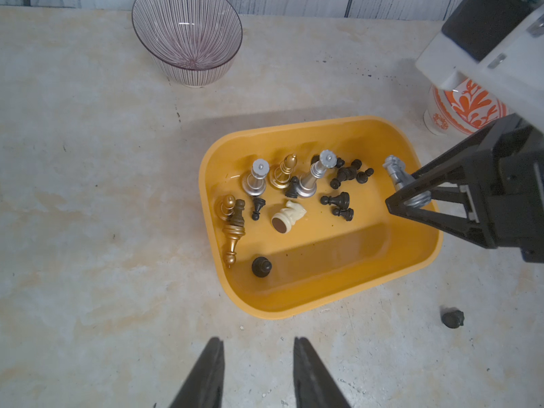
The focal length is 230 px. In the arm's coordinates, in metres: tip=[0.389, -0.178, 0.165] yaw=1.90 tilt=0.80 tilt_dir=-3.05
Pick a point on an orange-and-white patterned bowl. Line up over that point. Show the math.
Orange-and-white patterned bowl: pixel (452, 111)
Spot straight below the gripper: (217, 311)
Offset right in the image ≈ 0.294 m
Offset up in the image ≈ 0.229 m
Image right, in the arm's axes = (cos(yaw), sin(yaw)) = (cos(1.90), sin(1.90)) = (-0.323, 0.946)
Image up, in the arm's axes = (-sin(yaw), cos(yaw)) = (-0.946, -0.323)
Move = offset right × image right + offset up × image up = 0.294 × (-0.323, 0.946) + 0.229 × (-0.946, -0.323) = (-0.312, 0.204) m
Goal = tip + move = (0.389, -0.178) + (-0.312, 0.204) = (0.077, 0.026) m
Length of the move = √((-0.312)² + 0.204²) = 0.373 m
Lined up before moving (within 0.02 m)? 0.373 ≥ 0.02, so no
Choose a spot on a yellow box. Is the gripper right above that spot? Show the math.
Yellow box: pixel (334, 257)
Spot straight below the gripper: (217, 311)
Offset right in the image ≈ 0.135 m
Offset up in the image ≈ 0.053 m
Image right, in the arm's axes = (cos(yaw), sin(yaw)) = (cos(1.90), sin(1.90)) = (-0.323, 0.946)
Image up, in the arm's axes = (-sin(yaw), cos(yaw)) = (-0.946, -0.323)
Move = offset right × image right + offset up × image up = 0.135 × (-0.323, 0.946) + 0.053 × (-0.946, -0.323) = (-0.094, 0.111) m
Goal = tip + move = (0.389, -0.178) + (-0.094, 0.111) = (0.295, -0.067) m
Length of the move = √((-0.094)² + 0.111²) = 0.145 m
Lined up (within 0.02 m)? 0.145 ≥ 0.02, so no
